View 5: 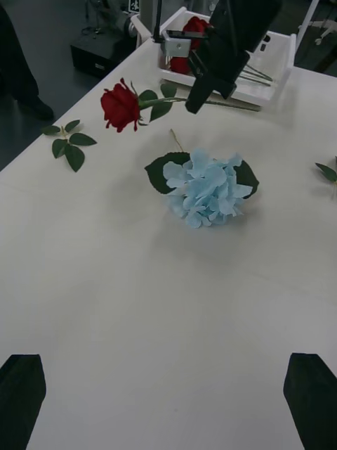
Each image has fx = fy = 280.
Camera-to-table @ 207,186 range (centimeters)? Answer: 42.8
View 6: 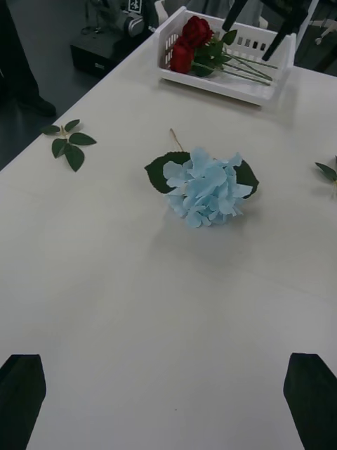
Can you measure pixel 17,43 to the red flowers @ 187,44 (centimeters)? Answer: 137.6
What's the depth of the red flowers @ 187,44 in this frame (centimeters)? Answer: 75.9
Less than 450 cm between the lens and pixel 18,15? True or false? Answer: True
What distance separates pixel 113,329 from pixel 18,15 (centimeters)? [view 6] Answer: 366.1
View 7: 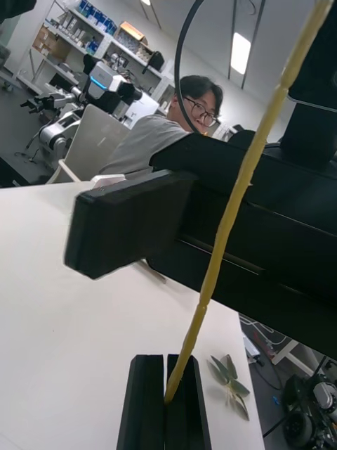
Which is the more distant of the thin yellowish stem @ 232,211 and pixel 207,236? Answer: pixel 207,236
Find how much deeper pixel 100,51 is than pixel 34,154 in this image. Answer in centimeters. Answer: 238.9
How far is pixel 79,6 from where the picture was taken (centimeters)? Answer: 491.3
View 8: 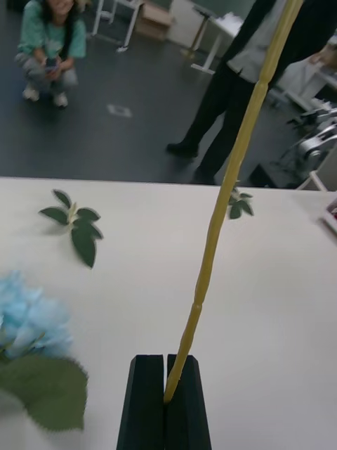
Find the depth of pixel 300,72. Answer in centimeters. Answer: 574.4
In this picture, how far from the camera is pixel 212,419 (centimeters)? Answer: 36.6
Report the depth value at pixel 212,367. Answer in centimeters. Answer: 41.6
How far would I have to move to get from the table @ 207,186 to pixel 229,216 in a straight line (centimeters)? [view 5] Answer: 11.7
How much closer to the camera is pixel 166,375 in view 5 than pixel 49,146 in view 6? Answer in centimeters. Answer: 23.0
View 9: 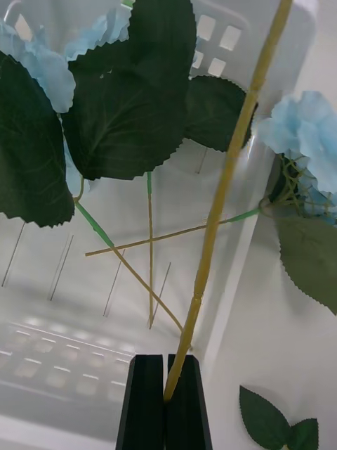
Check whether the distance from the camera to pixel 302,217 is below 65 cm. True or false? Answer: True
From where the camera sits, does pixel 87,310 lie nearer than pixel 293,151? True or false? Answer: False
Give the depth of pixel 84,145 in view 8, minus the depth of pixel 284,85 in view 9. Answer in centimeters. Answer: 174.1
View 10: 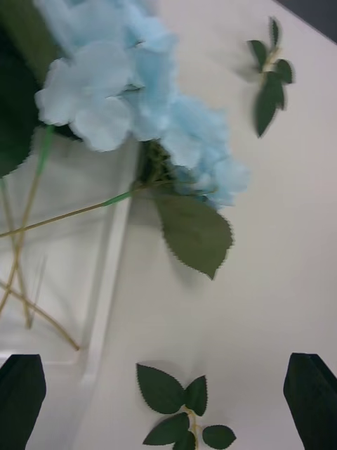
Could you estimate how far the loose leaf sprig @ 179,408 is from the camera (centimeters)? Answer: 32.5
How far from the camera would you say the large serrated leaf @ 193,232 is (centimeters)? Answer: 30.8
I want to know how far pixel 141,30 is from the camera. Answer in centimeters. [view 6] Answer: 226.9
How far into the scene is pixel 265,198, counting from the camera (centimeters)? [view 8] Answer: 87.6
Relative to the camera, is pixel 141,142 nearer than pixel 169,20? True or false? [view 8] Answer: True
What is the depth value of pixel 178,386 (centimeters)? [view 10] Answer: 32.1
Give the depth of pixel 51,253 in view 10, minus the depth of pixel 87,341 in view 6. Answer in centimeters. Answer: -8.9
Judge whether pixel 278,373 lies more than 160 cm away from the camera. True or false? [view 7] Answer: True
